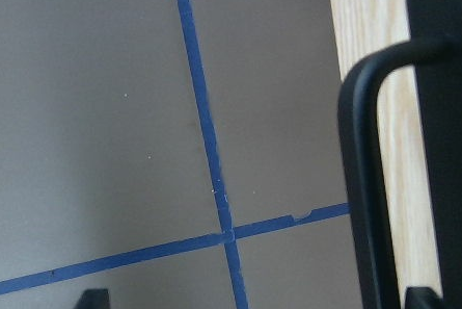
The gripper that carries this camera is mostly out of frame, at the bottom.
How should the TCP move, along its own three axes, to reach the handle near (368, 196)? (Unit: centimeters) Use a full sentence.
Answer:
To touch the handle near (368, 196), the robot must shift its gripper 3.0 cm right, 3.9 cm up and 1.4 cm back.
